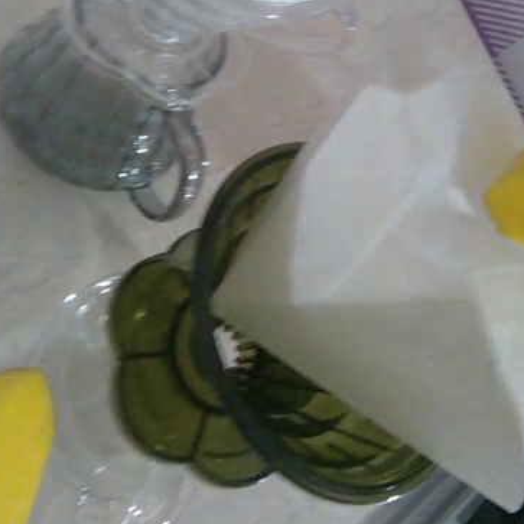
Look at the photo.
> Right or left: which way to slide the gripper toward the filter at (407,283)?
right
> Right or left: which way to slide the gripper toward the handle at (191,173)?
left
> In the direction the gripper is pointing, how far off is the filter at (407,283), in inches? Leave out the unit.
2.1
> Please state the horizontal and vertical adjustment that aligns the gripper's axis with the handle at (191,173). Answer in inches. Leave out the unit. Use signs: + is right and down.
-2.0, 1.6
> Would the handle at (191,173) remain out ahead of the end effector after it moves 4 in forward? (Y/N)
Y.
